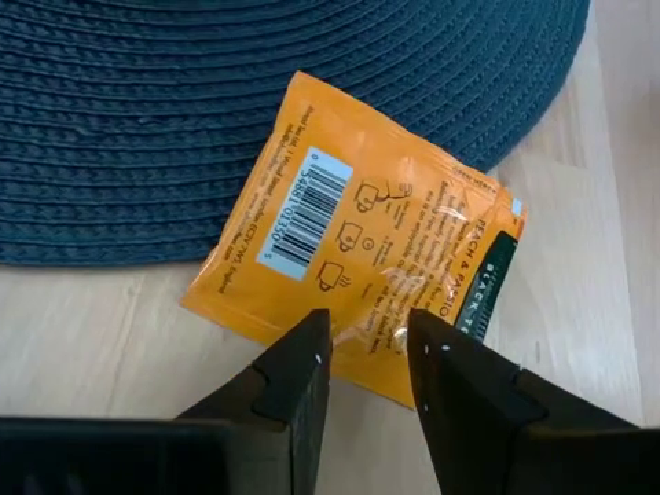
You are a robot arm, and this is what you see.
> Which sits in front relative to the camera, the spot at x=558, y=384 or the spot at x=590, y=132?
The spot at x=558, y=384
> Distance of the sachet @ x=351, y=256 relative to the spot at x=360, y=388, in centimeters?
3.2 centimeters
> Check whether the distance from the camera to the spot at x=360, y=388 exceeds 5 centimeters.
Yes
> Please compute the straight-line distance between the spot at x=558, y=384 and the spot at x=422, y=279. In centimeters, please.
5.1 centimeters
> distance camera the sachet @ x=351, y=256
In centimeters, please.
11.0 centimeters
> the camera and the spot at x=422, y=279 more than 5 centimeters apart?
Yes
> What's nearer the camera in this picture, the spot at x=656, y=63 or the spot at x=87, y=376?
The spot at x=87, y=376
